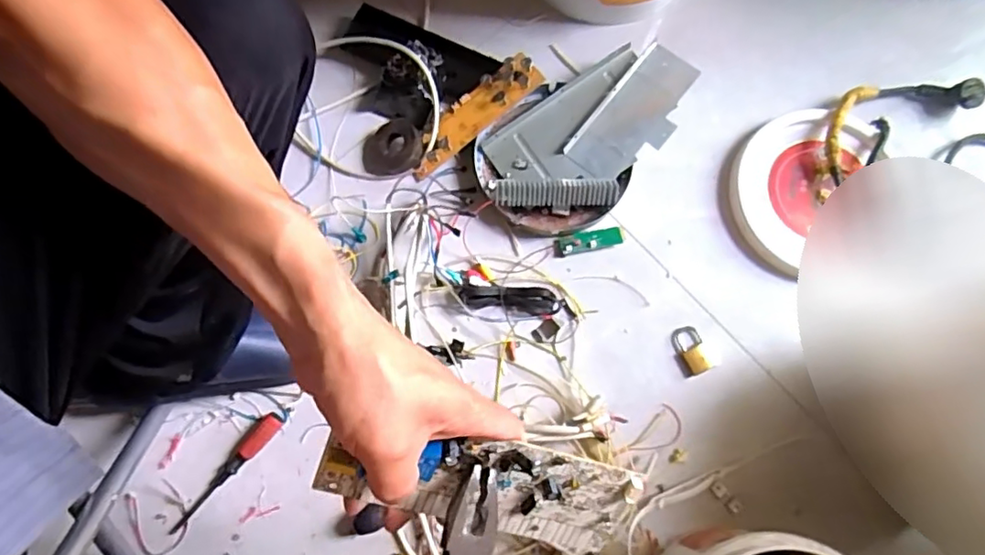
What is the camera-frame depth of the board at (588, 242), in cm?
75.5
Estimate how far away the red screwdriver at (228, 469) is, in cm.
68.1
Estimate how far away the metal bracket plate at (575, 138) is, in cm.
77.1
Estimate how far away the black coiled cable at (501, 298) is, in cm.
73.4
